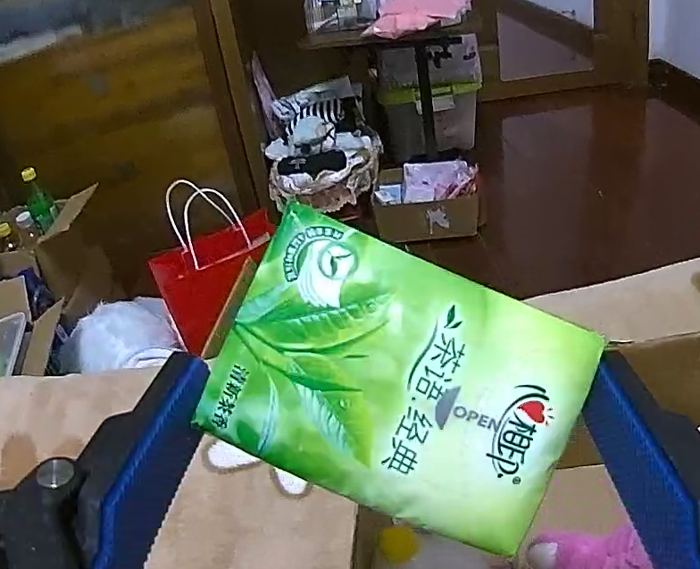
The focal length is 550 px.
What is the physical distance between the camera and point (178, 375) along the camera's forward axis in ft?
0.349

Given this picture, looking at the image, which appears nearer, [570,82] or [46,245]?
[46,245]

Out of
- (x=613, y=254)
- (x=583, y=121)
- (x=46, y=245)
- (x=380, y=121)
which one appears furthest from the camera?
(x=583, y=121)

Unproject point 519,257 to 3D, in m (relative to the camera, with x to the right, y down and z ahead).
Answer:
(0.384, -0.057, 1.214)

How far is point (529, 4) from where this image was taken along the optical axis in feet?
5.646

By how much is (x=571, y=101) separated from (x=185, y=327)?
1.651 m

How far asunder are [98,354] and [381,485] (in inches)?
33.95

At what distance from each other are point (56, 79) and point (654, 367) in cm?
139.7

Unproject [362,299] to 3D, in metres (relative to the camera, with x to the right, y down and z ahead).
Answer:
(0.002, 0.003, 0.107)

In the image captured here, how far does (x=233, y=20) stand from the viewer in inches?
42.09

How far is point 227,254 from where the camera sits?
89.0 cm

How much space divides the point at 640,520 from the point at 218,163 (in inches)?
53.53

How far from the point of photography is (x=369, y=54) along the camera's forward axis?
1415 millimetres

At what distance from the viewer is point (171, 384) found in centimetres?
10.4

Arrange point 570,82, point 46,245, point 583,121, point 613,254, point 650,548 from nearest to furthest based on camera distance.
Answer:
point 650,548 < point 46,245 < point 613,254 < point 583,121 < point 570,82

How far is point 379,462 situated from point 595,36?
2.125 m

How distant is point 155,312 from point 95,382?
1.680 feet

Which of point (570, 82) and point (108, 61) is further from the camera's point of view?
point (570, 82)

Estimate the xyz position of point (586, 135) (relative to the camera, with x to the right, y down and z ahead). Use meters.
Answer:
(0.771, -0.476, 1.639)

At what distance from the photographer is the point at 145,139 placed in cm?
129.1

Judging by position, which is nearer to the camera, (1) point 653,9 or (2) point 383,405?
(2) point 383,405

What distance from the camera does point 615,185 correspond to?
1.385 metres

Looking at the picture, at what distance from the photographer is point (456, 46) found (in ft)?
4.474
